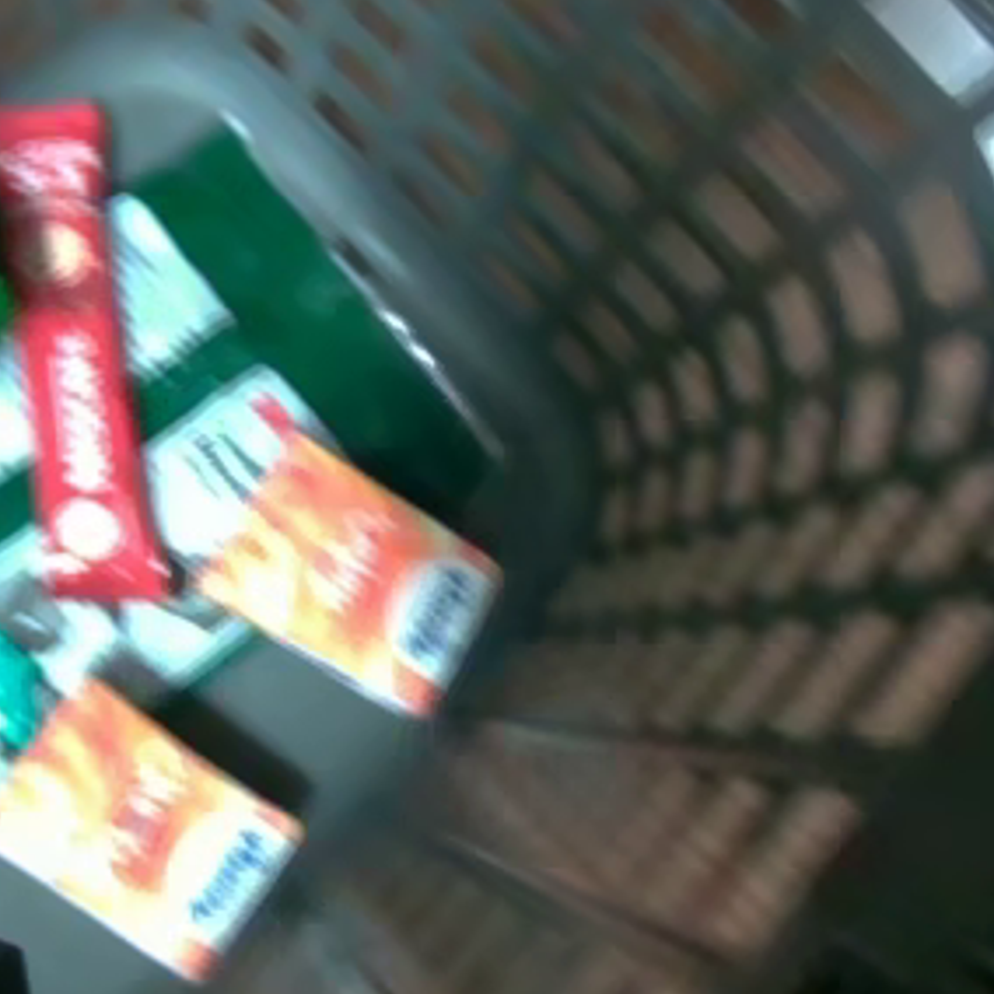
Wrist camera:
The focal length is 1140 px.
[INFO] object length the orange packet at (348, 579) (cm): 7.5
[INFO] estimated width of the orange packet at (348, 579) (cm): 5.3
[INFO] camera-to-orange packet at (348, 579) distance (cm): 32.5
